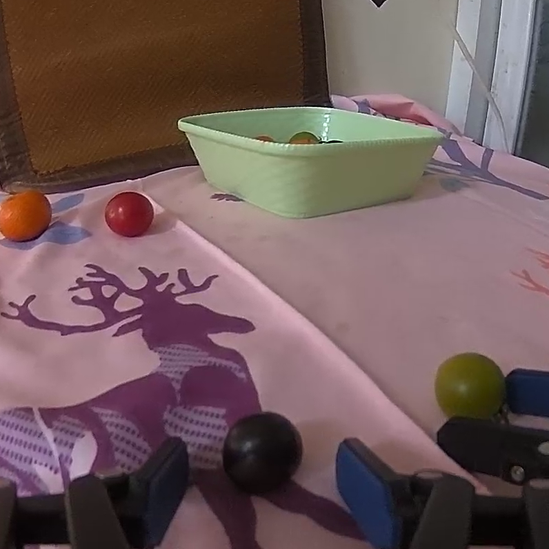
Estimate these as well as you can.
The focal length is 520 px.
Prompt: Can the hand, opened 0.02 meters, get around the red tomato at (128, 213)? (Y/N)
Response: N

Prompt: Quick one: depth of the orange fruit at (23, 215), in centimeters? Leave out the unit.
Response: 29.7

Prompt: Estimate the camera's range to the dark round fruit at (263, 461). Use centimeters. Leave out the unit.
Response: 14.9

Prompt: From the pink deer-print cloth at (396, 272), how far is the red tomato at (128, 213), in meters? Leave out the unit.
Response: 0.161

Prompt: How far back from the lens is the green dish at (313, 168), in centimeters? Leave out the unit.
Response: 30.8

